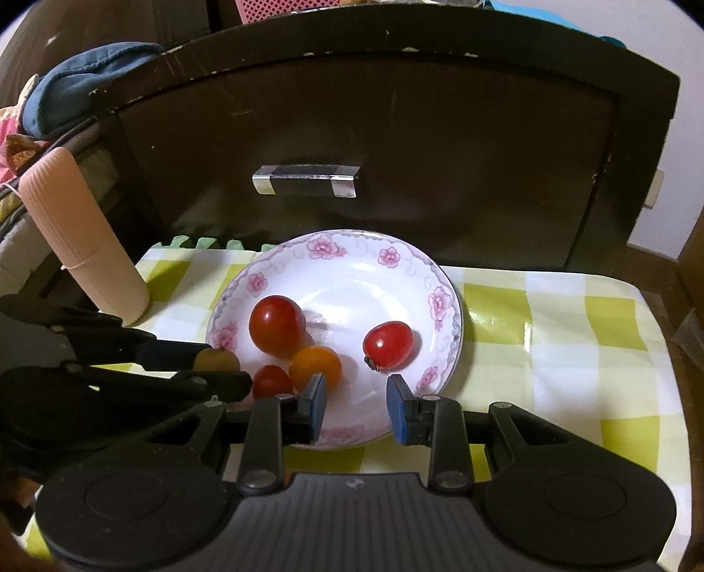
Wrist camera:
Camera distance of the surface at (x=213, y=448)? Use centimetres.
7.2 centimetres.
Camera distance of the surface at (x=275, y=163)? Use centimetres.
26.1 centimetres.
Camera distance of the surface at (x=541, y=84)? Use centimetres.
14.8 centimetres.
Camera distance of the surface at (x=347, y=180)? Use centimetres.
23.5 centimetres.
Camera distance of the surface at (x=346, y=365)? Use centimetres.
23.6 centimetres.
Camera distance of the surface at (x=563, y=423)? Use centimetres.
18.5 centimetres.
